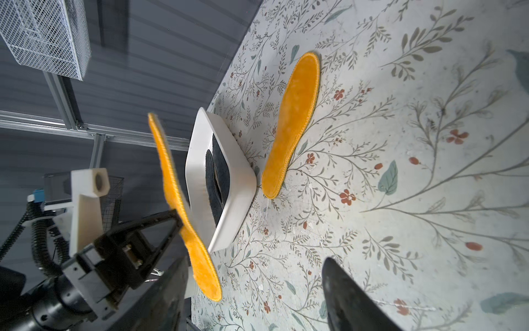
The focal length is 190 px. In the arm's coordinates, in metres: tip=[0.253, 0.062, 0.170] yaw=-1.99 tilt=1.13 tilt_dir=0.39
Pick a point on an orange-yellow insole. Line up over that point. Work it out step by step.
Orange-yellow insole: at (300, 95)
Spot straight below the gripper: (396, 239)
Gap right in the image ≈ -0.104 m
Gap up in the image ≈ 0.191 m
Image right, in the arm's axes = (cos(yaw), sin(yaw)) = (cos(-1.99), sin(-1.99)) = (-0.407, -0.913)
Image up, in the arm's axes = (-sin(yaw), cos(yaw)) = (0.913, -0.407)
Move = gap right × image right + gap up × image up = -0.104 × (-0.407, -0.913) + 0.191 × (0.913, -0.407) = (0.217, 0.017) m
New position = tip + move = (0.253, 0.062) + (0.217, 0.017) = (0.470, 0.079) m
Length of the move = √(0.217² + 0.017²) = 0.218 m
Lined up to begin with (within 0.02 m)? 0.218 ≥ 0.02, so no
